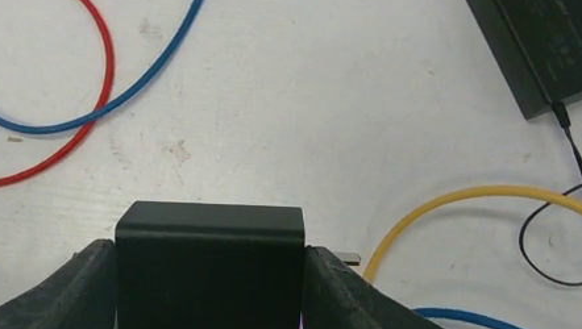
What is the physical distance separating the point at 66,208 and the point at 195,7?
177 mm

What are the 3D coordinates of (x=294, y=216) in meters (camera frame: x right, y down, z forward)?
(0.001, 0.014, 0.153)

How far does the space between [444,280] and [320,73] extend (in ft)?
0.55

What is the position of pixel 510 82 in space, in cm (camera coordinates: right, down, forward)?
(15.0, -5.6, 41.7)

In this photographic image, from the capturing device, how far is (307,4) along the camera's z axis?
0.43 metres

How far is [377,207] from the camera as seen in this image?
39.9cm

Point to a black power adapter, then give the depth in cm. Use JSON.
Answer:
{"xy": [208, 278], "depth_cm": 14.1}

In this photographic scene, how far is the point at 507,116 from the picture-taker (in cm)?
41.6

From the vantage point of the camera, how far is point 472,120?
1.360 ft

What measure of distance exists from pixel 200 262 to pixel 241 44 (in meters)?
0.31

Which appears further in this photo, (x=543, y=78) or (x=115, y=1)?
(x=115, y=1)

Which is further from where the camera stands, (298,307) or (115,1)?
(115,1)

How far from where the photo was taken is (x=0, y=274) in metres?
0.38

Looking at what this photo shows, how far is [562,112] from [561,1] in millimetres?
72

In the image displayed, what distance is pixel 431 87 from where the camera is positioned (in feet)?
1.38

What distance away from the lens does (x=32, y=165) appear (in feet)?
1.31

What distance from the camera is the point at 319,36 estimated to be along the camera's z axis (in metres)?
0.43

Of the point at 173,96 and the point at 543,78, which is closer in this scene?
the point at 543,78
